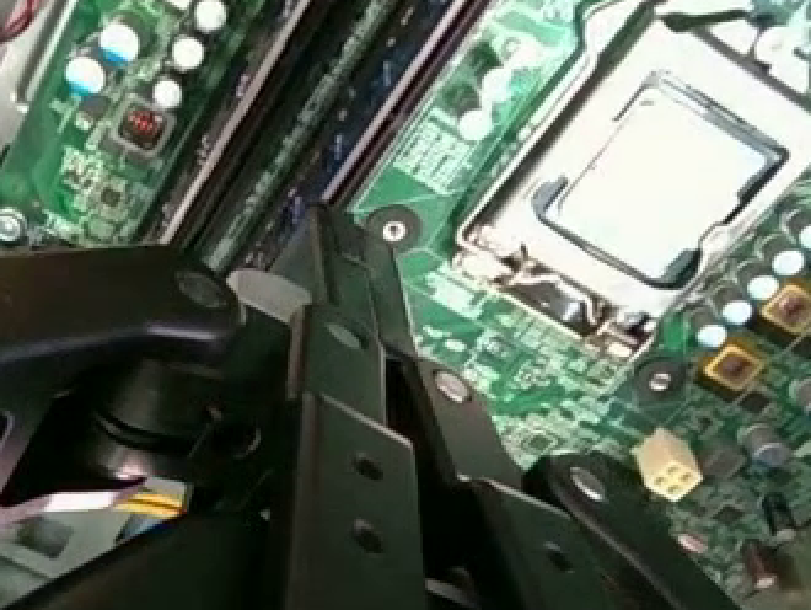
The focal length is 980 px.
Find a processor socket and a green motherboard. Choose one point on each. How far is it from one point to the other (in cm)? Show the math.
Processor socket: pixel (672, 138), depth ≈ 19.2 cm
Green motherboard: pixel (711, 202), depth ≈ 19.8 cm
Offset across the image ≈ 1.6 cm
Depth offset = 19.8 - 19.2 = 0.6 cm
Distance = √(offset across the image² + depth offset²) = √(1.6² + 0.6²) = 1.7 cm
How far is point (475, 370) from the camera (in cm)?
23.2
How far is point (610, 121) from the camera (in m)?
0.191
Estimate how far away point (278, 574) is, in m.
0.078
